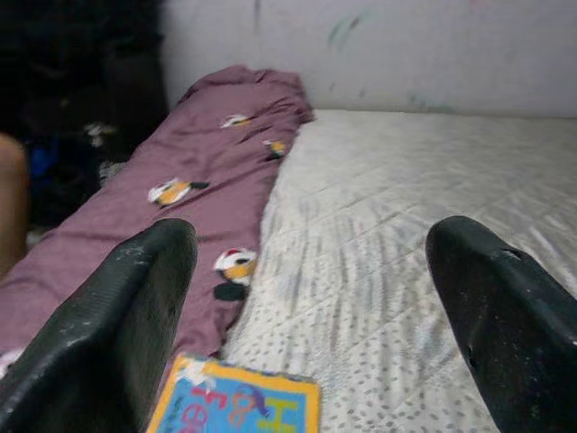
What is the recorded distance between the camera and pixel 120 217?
76.8 centimetres

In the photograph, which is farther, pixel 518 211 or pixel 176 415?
pixel 518 211

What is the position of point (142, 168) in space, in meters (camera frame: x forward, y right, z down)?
(0.932, -0.374, -0.121)

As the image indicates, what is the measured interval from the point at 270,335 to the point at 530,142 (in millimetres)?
1028

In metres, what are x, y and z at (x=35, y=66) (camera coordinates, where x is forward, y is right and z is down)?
(1.041, -0.722, -0.424)

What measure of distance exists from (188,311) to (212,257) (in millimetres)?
125

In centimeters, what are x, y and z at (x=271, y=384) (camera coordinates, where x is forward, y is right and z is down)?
(44.7, -2.3, 20.5)

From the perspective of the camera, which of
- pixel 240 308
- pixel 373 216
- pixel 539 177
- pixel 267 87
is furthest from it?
pixel 267 87

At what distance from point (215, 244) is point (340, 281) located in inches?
9.15

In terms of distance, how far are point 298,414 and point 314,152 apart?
748 mm

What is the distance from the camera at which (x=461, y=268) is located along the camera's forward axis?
83 mm

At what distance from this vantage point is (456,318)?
8.7cm

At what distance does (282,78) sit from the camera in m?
1.305

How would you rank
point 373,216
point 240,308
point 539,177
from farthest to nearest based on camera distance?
point 539,177 → point 373,216 → point 240,308

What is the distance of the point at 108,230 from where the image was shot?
724mm

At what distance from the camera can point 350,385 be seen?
0.461 meters

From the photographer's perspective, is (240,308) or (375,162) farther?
(375,162)

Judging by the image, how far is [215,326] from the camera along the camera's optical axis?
505 mm

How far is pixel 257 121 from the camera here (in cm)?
115.1

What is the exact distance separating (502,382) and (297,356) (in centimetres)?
45.7

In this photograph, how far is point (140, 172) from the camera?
0.915 m

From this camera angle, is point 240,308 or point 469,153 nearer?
point 240,308

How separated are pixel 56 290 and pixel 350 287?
0.466 metres
